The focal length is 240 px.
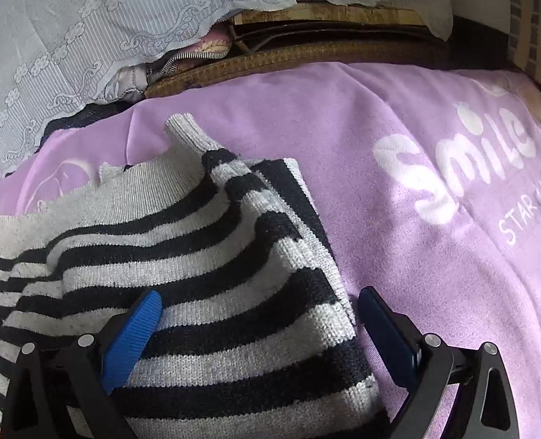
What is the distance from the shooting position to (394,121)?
147mm

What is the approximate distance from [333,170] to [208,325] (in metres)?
0.106

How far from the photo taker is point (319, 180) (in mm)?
134

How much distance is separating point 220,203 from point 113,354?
0.087 metres

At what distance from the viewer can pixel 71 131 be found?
30.5 centimetres

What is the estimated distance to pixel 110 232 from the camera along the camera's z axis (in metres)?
0.127

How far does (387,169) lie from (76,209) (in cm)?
23.5

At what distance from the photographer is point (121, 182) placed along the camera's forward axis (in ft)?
0.524

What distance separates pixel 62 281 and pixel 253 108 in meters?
0.186

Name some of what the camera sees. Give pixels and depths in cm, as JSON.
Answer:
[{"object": "woven mat", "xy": [298, 57], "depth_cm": 35.6}, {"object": "blanket", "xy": [435, 268], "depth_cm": 9.1}, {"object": "sweater", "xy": [200, 268], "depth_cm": 11.1}]

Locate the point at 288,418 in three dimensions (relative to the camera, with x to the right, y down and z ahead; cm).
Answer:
(0.7, 7.1, 6.4)

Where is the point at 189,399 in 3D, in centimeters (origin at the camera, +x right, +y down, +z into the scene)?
(-3.1, 7.1, 7.1)

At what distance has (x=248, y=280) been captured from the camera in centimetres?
9.9

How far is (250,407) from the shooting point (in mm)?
69

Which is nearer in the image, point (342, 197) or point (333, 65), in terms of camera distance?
point (342, 197)

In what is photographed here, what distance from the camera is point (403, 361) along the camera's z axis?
63 millimetres

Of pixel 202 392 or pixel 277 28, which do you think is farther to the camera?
pixel 277 28
